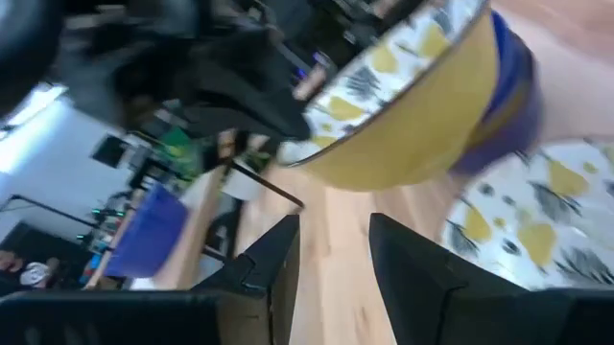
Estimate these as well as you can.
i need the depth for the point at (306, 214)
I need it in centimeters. Roughly 45.6 centimeters.
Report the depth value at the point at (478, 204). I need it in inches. Close to 7.7 inches.
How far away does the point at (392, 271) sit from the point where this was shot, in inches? 3.3 inches from the camera.
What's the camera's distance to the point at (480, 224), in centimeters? Somewhere near 19.5 centimeters.
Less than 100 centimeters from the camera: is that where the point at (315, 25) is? yep
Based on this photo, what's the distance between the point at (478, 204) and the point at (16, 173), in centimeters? That's roughly 324.8 centimeters.
